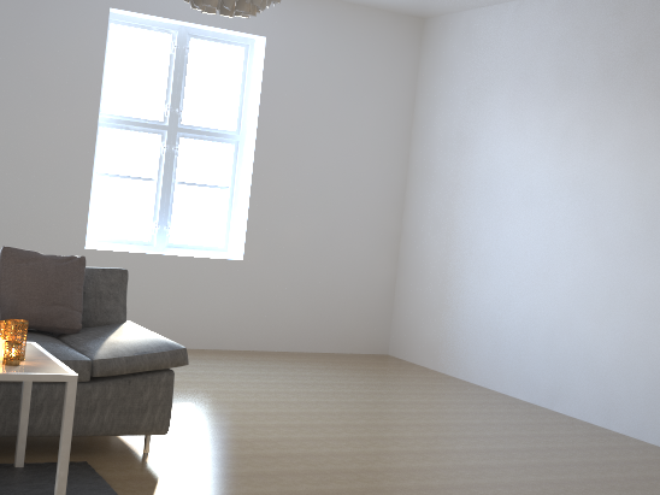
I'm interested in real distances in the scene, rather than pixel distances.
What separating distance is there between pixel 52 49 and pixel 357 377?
310 cm

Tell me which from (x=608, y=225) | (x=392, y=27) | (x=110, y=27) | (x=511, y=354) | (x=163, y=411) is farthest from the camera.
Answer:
(x=392, y=27)

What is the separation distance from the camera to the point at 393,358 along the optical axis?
866cm

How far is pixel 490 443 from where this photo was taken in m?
5.69

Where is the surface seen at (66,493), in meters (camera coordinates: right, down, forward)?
(-0.98, 0.91, 4.06)

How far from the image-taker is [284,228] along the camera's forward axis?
8335mm

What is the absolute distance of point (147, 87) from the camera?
26.3 feet

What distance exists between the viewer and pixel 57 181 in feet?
24.7

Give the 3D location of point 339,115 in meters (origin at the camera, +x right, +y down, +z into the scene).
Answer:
(0.07, -1.05, 8.47)

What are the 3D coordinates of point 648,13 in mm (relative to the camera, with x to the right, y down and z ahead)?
(1939, -1422, 6382)

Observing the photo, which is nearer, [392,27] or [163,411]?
[163,411]

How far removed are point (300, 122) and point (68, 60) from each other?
1.82 m

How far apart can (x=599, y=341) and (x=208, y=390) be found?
2.41 meters

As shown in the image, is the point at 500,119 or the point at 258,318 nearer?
the point at 500,119

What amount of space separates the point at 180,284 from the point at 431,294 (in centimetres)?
193

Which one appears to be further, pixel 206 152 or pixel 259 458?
pixel 206 152

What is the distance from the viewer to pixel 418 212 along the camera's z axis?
28.2 ft

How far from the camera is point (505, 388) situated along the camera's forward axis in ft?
24.3

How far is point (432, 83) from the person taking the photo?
8539 mm

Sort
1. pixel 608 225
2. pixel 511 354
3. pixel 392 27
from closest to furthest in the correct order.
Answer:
pixel 608 225
pixel 511 354
pixel 392 27

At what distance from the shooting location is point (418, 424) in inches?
237

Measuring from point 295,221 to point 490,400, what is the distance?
87.5 inches

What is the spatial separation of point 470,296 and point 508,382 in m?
0.78
